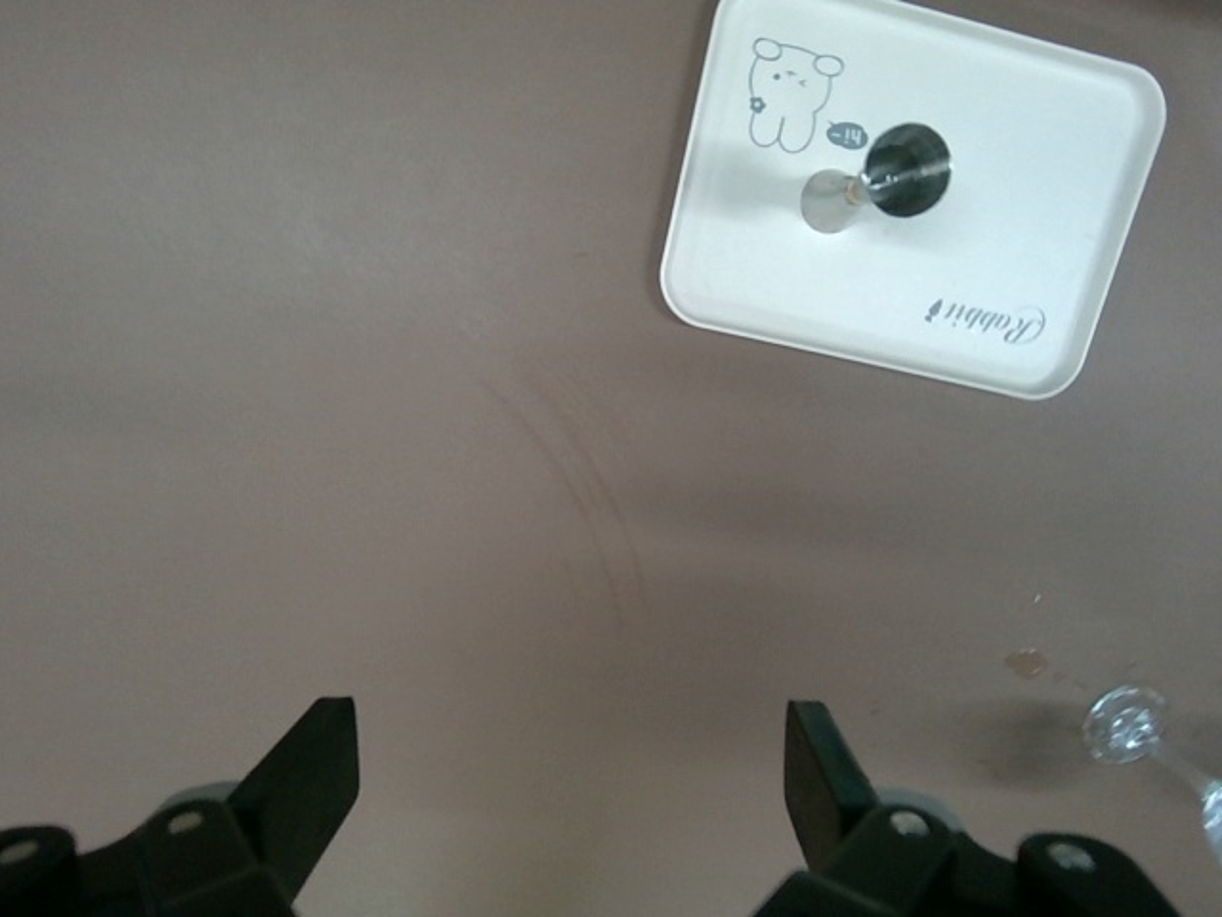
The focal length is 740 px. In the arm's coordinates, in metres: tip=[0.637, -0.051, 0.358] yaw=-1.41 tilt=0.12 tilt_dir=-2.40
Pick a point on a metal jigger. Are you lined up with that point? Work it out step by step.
Metal jigger: pixel (905, 172)
Spot straight below the gripper: (567, 458)
Gap right in the image ≈ 0.181 m
Gap up in the image ≈ 0.166 m
Image right, in the arm's axes = (cos(yaw), sin(yaw)) = (cos(-1.41), sin(-1.41)) = (0.160, -0.987)
Image up, in the arm's axes = (-sin(yaw), cos(yaw)) = (0.987, 0.160)
Move = gap right · image right + gap up · image up = 0.181 · (0.160, -0.987) + 0.166 · (0.987, 0.160) = (0.193, -0.152) m
New position = tip + move = (0.637, -0.051) + (0.193, -0.152) = (0.830, -0.203) m
Distance to move = √(0.193² + (-0.152)²) = 0.246 m
Lined up (within 0.02 m)? 0.246 ≥ 0.02, so no
